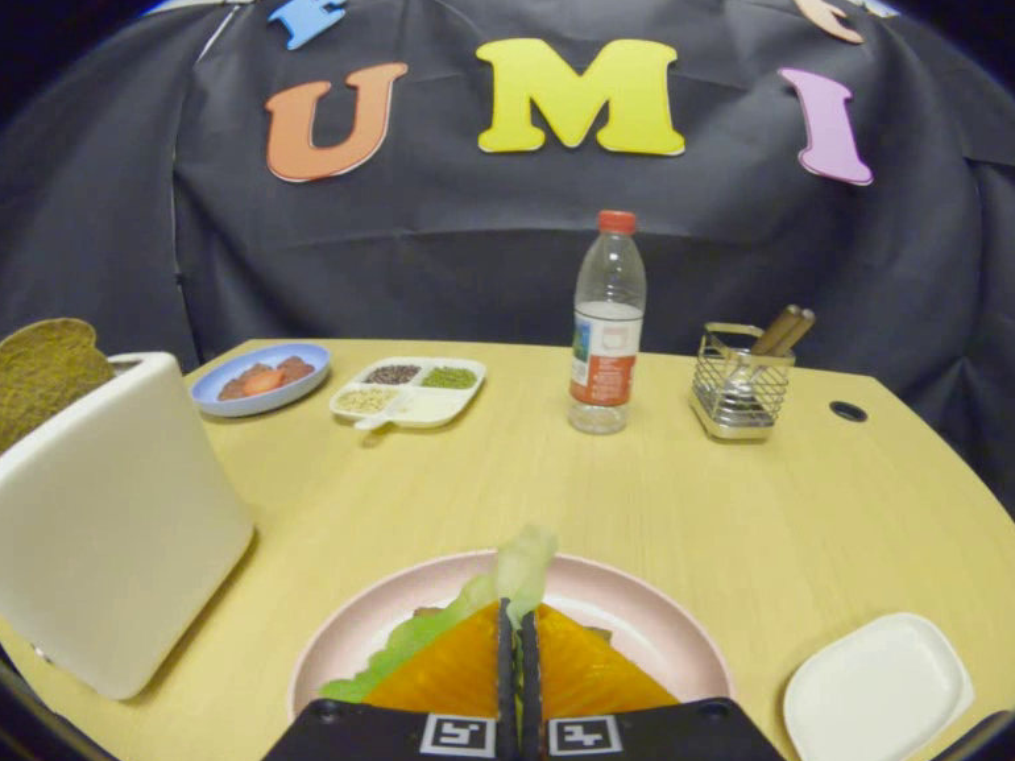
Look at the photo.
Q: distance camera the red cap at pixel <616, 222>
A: about 32.1 centimeters
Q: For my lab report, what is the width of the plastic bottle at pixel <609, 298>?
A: about 5.9 centimeters
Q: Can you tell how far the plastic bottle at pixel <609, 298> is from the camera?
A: about 35.0 centimeters
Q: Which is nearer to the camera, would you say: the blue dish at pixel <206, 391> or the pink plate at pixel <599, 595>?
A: the pink plate
